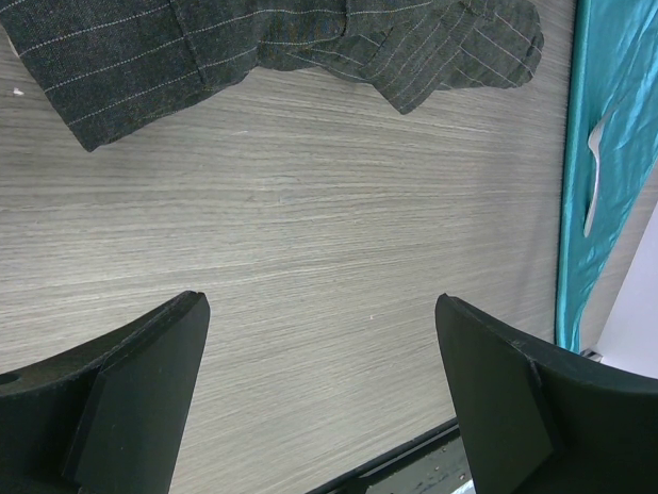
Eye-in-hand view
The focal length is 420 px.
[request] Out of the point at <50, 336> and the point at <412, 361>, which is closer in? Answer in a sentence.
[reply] The point at <50, 336> is the nearer one.
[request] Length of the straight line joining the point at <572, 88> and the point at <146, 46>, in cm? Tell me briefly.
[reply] Straight line: 40.1 cm.
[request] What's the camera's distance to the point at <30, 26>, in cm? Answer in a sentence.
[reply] The camera is 12.6 cm from the point at <30, 26>.
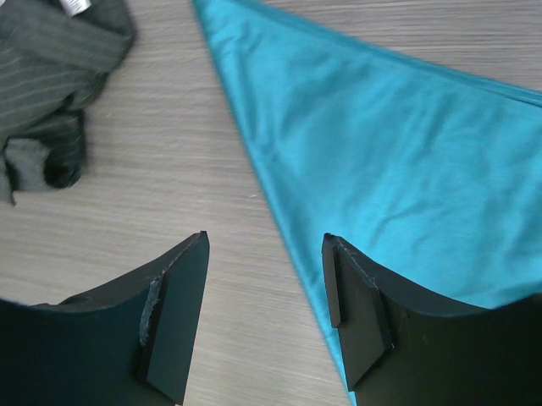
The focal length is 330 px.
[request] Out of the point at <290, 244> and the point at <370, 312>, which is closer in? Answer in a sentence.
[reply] The point at <370, 312> is the nearer one.
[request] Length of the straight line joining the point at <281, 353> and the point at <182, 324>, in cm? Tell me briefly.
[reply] Straight line: 24.6 cm.
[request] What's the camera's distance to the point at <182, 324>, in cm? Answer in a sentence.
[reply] The camera is 10.8 cm from the point at <182, 324>.
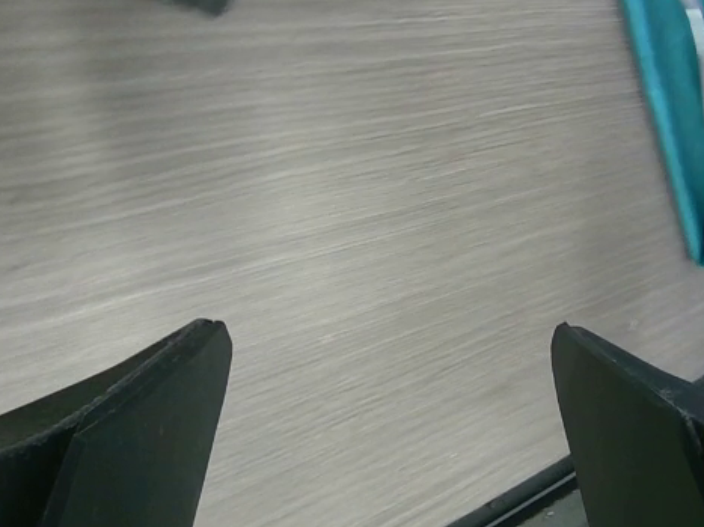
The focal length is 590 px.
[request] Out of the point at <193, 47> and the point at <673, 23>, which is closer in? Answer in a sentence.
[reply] The point at <193, 47> is the nearer one.
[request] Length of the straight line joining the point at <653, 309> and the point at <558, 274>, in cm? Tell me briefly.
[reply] Straight line: 13.6 cm.
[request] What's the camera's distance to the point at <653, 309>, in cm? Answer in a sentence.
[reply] The camera is 47.5 cm from the point at <653, 309>.
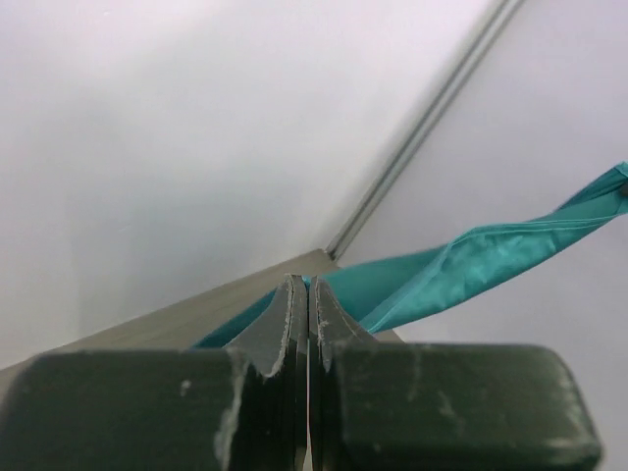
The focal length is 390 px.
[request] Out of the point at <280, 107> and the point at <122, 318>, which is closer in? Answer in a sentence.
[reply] The point at <280, 107> is the nearer one.
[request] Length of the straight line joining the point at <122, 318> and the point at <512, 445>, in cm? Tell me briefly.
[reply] Straight line: 62.3 cm.
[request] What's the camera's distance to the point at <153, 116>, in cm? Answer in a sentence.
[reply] The camera is 35.2 cm from the point at <153, 116>.
